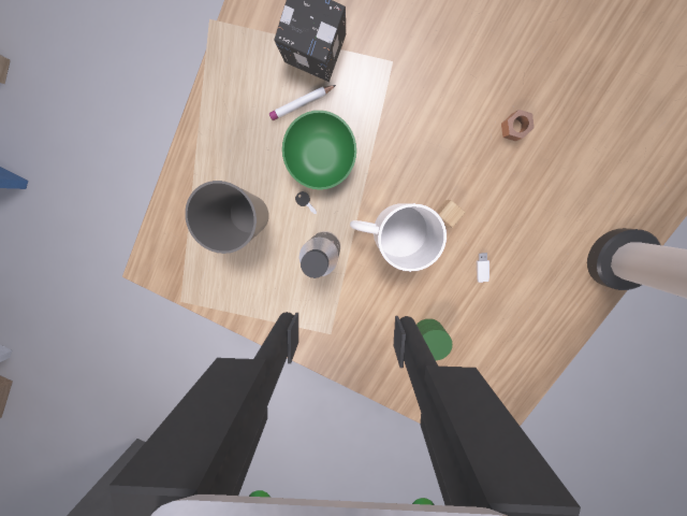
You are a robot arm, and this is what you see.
From the camera's viewpoint, is the bottle at (317, 258) closer in than the block at (450, 213)?
yep
How far into the scene is the plug at (482, 268), counting from the camera, in centimetres? Number only.
41.2
Find the distance between the mug at (407, 235) and the camera. I need it in centimetres. Number only.
41.0
Let me know the depth of the cup at (224, 216). I need it in centimetres. Number only.
39.7
